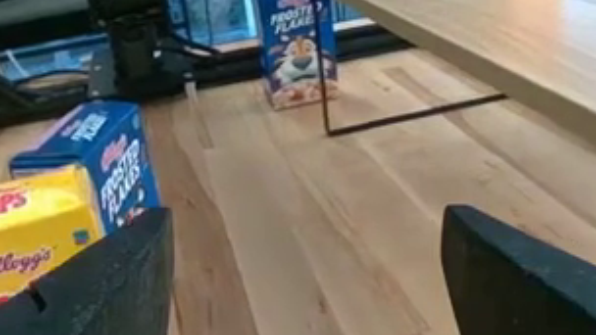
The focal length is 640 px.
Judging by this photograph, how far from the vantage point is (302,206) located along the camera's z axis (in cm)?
48.0

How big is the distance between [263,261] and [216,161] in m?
0.167

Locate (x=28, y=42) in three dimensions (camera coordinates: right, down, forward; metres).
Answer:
(-0.451, -0.209, 1.021)

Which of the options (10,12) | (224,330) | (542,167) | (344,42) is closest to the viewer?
(224,330)

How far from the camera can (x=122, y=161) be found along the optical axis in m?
0.338

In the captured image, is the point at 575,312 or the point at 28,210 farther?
the point at 28,210

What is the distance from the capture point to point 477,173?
0.498 meters

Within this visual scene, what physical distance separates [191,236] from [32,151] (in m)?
0.169

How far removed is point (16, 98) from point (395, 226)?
48.8 centimetres

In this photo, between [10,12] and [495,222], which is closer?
[495,222]

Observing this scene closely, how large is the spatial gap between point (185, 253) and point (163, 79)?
0.334 m

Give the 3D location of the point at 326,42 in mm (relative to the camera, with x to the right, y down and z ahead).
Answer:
(28, -128, 644)

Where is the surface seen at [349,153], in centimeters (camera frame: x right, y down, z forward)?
(4.3, -1.2, 55.0)

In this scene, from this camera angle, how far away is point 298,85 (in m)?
0.660

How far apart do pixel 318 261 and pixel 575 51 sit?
0.676ft

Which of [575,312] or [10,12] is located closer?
[575,312]

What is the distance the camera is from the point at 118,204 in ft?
1.093

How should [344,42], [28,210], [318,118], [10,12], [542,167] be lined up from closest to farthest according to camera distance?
[28,210] < [542,167] < [318,118] < [344,42] < [10,12]

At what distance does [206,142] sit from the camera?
24.02 inches

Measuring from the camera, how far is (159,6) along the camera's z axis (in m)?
0.689

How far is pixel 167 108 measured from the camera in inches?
27.64

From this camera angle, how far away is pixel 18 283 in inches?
10.29
